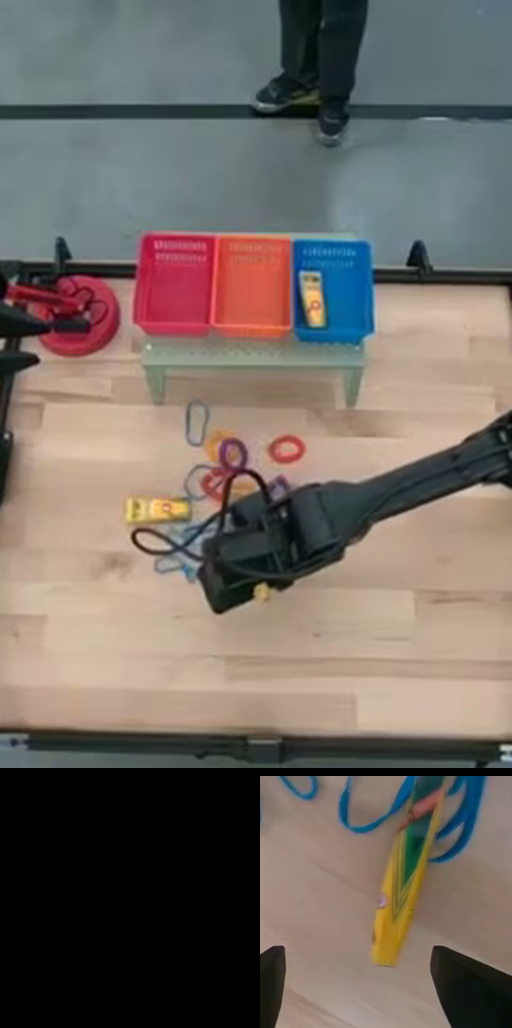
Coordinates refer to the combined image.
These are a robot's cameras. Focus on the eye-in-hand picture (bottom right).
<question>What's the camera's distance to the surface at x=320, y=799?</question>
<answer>16.8 cm</answer>
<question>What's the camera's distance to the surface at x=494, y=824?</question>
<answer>16.5 cm</answer>
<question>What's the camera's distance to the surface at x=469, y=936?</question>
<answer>18.4 cm</answer>
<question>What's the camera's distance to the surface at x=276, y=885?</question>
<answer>18.6 cm</answer>
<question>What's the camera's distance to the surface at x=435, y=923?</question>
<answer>18.4 cm</answer>
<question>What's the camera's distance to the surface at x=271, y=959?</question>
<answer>8.5 cm</answer>
